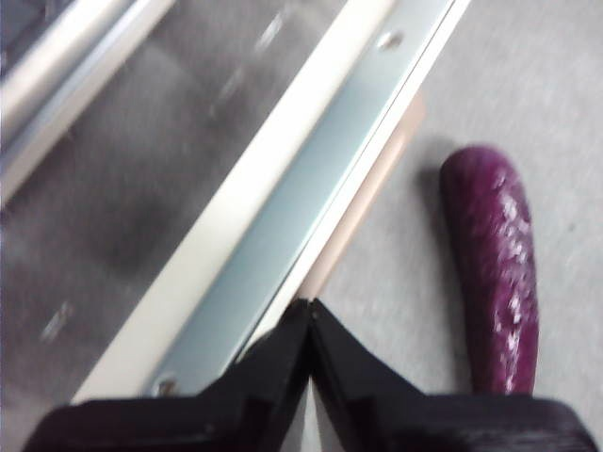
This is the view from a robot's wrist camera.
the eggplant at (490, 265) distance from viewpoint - 222 mm
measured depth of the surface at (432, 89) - 268 mm
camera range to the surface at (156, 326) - 105 mm
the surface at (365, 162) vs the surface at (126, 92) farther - The surface at (126, 92)
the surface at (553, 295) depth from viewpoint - 257 mm
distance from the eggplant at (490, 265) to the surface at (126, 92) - 217 mm
